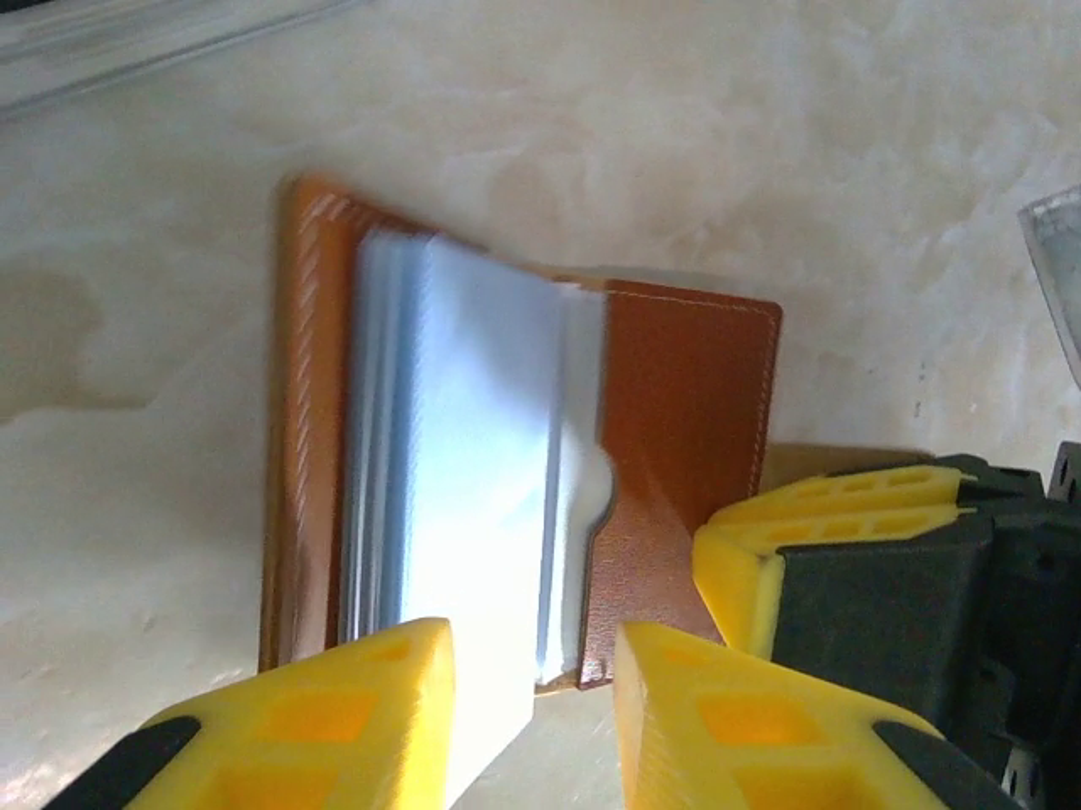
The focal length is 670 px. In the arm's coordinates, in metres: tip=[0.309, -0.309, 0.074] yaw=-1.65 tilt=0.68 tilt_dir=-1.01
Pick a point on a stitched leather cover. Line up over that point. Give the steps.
Stitched leather cover: pixel (688, 355)
Spot straight below the gripper: (413, 570)
Error right in the image ~ 0.082 m
Error up in the image ~ 0.044 m
Image right, in the arm's axes = (cos(yaw), sin(yaw)) = (cos(-1.65), sin(-1.65)) = (-0.079, -0.997)
Image up, in the arm's axes = (-sin(yaw), cos(yaw)) = (0.997, -0.079)
Move = error right * image right + error up * image up = 0.082 * (-0.079, -0.997) + 0.044 * (0.997, -0.079) = (0.037, -0.085) m
Target = tip + move = (0.309, -0.309) + (0.037, -0.085) = (0.346, -0.394) m
Length of the move = sqrt(0.037**2 + (-0.085)**2) = 0.093 m
Lined up to begin with (within 0.02 m)? 0.093 >= 0.02, so no
